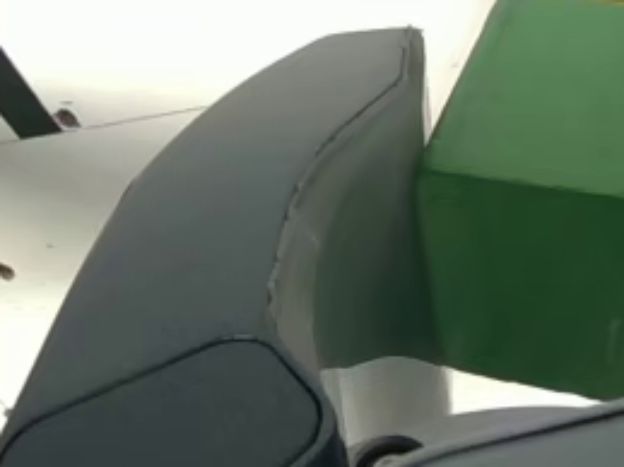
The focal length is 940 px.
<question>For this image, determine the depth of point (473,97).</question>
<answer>approximately 4.4in</answer>
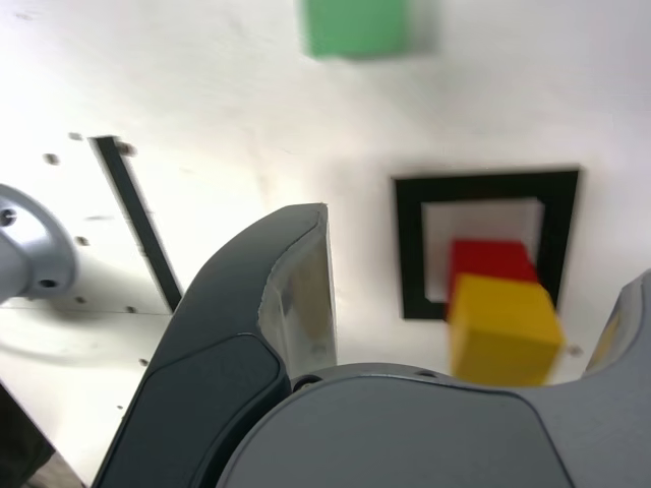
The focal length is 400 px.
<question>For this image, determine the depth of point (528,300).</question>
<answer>approximately 7.4in</answer>
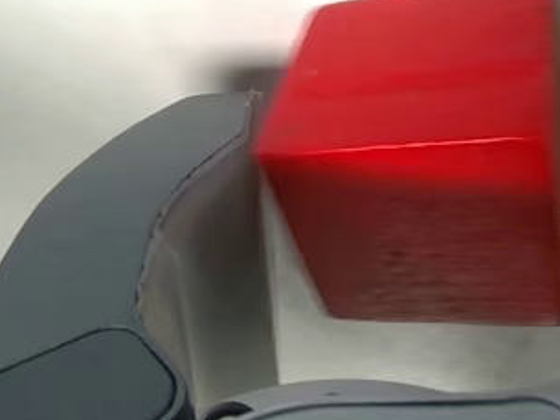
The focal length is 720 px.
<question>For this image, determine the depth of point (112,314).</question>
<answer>approximately 3.1in</answer>
